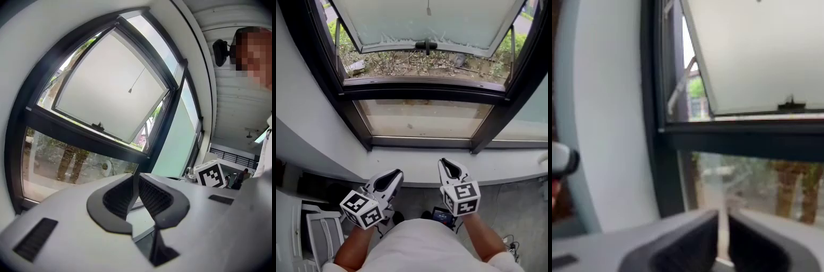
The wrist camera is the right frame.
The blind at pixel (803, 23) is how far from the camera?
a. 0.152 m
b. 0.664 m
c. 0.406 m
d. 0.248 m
c
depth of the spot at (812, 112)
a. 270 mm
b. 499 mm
b
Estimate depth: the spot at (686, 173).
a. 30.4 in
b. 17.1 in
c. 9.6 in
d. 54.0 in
a
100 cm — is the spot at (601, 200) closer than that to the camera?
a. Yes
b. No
a
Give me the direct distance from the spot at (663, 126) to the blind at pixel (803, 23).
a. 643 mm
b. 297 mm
a
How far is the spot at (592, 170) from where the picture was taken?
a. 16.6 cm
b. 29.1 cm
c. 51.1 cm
c
